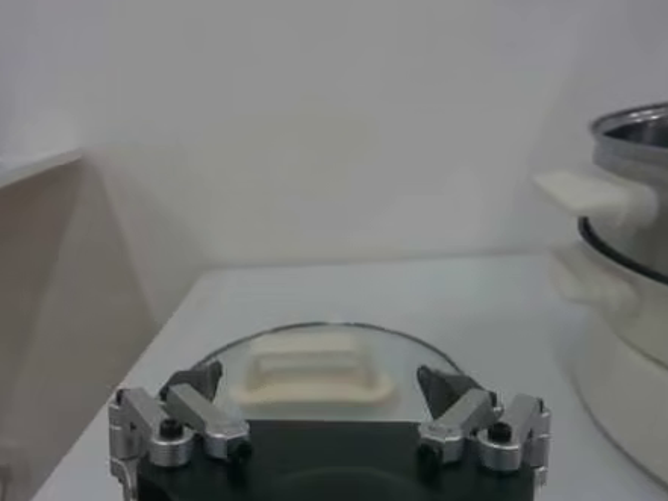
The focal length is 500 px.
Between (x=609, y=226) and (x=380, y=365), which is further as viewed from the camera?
(x=380, y=365)

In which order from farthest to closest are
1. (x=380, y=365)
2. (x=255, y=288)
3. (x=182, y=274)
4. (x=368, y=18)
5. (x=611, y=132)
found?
(x=182, y=274), (x=255, y=288), (x=368, y=18), (x=380, y=365), (x=611, y=132)

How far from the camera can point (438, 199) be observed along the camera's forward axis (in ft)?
2.280

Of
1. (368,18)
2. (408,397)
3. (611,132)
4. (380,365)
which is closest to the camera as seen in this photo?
(611,132)

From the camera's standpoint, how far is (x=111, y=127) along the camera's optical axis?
2.293 ft

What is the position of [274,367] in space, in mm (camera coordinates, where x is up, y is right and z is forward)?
(-95, -49, 406)

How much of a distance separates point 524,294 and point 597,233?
0.246 meters

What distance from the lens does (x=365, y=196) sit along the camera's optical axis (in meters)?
0.702

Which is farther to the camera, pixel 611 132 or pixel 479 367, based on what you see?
pixel 479 367

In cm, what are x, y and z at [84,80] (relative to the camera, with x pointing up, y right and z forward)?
(23.9, -35.3, 67.8)

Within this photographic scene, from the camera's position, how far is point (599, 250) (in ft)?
1.121

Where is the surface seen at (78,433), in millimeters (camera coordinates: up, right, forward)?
(-349, -489, 914)

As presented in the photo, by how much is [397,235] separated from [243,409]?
38.5 cm

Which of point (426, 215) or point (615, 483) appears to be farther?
point (426, 215)

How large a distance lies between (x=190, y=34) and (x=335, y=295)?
39.3 cm

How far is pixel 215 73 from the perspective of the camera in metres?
0.660

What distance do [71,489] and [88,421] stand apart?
0.589m

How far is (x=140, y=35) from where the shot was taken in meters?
0.650

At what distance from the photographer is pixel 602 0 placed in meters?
0.592

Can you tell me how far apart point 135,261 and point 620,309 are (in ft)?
2.198

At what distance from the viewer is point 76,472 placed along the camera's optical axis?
399 millimetres

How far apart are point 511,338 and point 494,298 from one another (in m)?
0.084

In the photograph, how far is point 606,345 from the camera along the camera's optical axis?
14.46 inches
